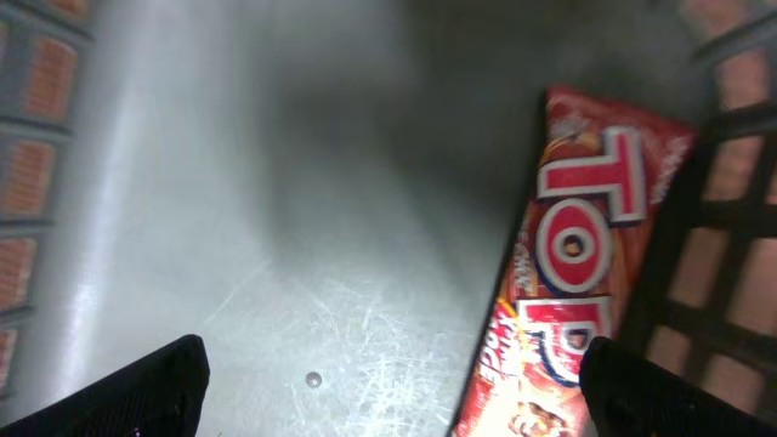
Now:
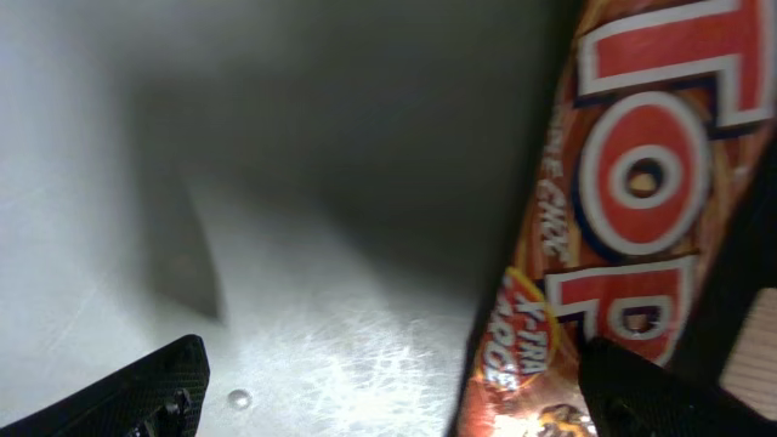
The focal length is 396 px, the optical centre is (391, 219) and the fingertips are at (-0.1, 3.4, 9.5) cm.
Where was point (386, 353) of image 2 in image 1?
[418, 355]
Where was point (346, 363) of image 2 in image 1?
[389, 360]
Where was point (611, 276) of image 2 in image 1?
[556, 305]
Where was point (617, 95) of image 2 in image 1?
[556, 199]
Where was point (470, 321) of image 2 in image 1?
[475, 336]
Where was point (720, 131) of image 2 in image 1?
[614, 224]
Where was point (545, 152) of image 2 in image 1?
[520, 228]
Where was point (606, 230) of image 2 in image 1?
[552, 274]
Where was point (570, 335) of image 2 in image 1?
[534, 345]
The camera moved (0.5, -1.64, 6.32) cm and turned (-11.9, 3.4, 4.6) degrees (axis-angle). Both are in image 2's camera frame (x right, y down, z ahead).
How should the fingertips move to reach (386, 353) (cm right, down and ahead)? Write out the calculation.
In image 1: (418, 355)
Lens distortion: small
With the camera's turn undone = (418, 355) rotated by (11.9, -3.4, -4.6) degrees = (401, 266)
Shift in y = 266 - 353 = -87 px
Pixels from centre = 266 - 219 = 47 px
Depth = (focal length * move down - pixels from centre * move ahead) / shift = (396 * (-1.64) - 47 * 6.32) / (-87) = (-649.44 - 297.04) / (-87) = -946.48 / (-87) = 10.9 cm
Right of the camera = (x - centre x) * depth / focal length = (386 - 391) * 10.9 / 396 = -0.1 cm
Down from the camera = (y - centre y) * depth / focal length = (353 - 219) * 10.9 / 396 = 3.7 cm
Offset = (right, down, depth) - fingertips = (-0.1, 3.7, 10.9) - (-0.1, 3.4, 9.5) = (0.0, 0.3, 1.4) cm
Between the fingers? maybe
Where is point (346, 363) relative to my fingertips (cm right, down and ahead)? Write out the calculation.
In image 1: (389, 360)
Lens distortion: small
With the camera's turn undone = (389, 360) rotated by (11.9, -3.4, -4.6) degrees = (374, 273)
Shift in y = 273 - 363 = -90 px
Pixels from centre = 273 - 219 = 54 px
Depth = (focal length * move down - pixels from centre * move ahead) / shift = (396 * (-1.64) - 54 * 6.32) / (-90) = (-649.44 - 341.28) / (-90) = -990.72 / (-90) = 11.0 cm
Right of the camera = (x - centre x) * depth / focal length = (346 - 391) * 11.0 / 396 = -1.2 cm
Down from the camera = (y - centre y) * depth / focal length = (363 - 219) * 11.0 / 396 = 4.0 cm
Offset = (right, down, depth) - fingertips = (-1.2, 4.0, 11.0) - (-0.1, 3.4, 9.5) = (-1.1, 0.6, 1.5) cm
Between the fingers? maybe
